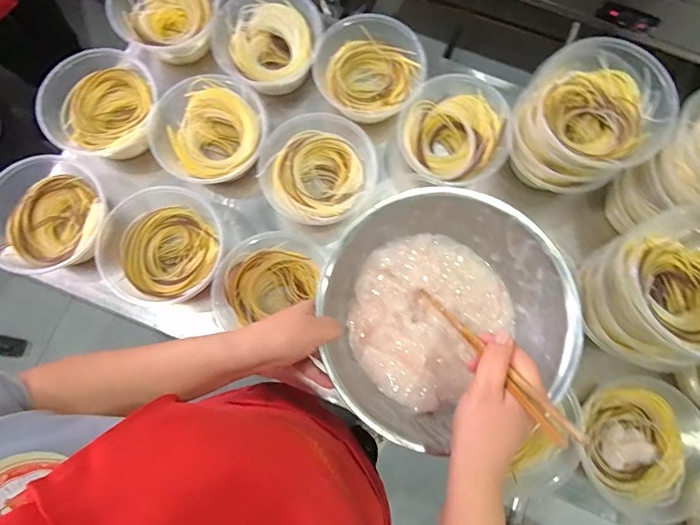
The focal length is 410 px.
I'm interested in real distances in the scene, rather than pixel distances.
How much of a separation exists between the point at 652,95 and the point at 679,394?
1.237 ft

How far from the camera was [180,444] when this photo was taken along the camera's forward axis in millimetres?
266

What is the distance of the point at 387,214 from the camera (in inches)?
18.36

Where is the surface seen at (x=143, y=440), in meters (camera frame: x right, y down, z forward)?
(-0.129, 0.111, 0.256)

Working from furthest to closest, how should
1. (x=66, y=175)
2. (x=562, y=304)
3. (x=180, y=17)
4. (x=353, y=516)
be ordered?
(x=180, y=17), (x=66, y=175), (x=562, y=304), (x=353, y=516)

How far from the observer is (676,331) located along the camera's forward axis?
449 mm

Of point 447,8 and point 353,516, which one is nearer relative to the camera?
point 353,516

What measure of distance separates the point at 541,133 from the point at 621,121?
0.10 m

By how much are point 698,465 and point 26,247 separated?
96.1 cm

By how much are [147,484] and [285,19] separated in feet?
2.15

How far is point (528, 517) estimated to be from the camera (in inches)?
49.94

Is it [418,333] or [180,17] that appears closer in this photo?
[418,333]

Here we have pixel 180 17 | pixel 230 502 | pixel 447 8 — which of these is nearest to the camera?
pixel 230 502

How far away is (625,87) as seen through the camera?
0.52 metres

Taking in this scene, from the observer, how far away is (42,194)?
0.59 m

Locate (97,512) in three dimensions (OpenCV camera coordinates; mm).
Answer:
(-132, 130, 213)

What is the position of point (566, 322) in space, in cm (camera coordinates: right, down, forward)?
(22.5, 6.3, 42.7)

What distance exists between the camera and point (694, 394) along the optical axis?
22.22 inches

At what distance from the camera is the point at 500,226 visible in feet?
1.54

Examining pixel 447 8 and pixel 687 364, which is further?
pixel 447 8

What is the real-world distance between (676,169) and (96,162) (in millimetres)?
794

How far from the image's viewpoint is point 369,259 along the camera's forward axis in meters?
0.52

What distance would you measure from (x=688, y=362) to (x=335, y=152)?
0.53 m
